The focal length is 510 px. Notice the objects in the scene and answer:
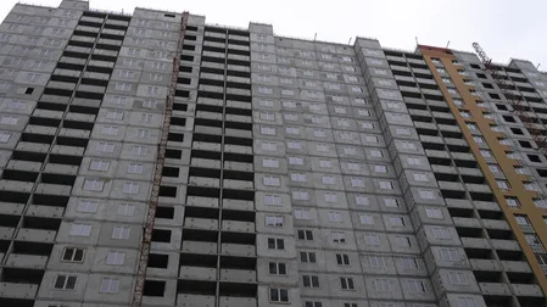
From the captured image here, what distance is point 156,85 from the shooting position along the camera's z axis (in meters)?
67.5

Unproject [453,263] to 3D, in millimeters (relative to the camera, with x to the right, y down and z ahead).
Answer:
(18781, 11492, 53209)

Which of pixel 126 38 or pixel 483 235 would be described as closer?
pixel 483 235

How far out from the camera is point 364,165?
65.8 meters

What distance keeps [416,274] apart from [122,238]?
3022 centimetres

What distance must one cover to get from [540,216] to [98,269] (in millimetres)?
49444

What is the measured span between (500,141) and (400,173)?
17.5 meters

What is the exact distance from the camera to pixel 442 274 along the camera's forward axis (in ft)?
170

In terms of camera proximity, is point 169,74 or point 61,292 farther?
point 169,74

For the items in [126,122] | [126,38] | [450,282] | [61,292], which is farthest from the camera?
[126,38]

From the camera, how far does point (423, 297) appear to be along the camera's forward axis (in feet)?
170

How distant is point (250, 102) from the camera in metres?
69.5

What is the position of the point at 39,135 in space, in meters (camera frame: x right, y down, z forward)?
(-26.69, -2.01, 58.26)

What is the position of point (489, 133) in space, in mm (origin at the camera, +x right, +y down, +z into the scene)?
(30185, -2802, 72049)

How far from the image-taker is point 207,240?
52.3 metres

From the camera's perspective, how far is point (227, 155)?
61222 millimetres

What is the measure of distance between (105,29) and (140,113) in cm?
2347

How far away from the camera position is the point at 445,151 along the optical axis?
68478 mm

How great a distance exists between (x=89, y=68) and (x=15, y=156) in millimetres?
19042

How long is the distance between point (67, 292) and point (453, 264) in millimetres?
37640

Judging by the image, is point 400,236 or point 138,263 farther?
point 400,236

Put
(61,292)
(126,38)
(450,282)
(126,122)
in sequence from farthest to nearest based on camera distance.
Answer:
(126,38) > (126,122) > (450,282) > (61,292)

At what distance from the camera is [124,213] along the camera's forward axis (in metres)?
50.6
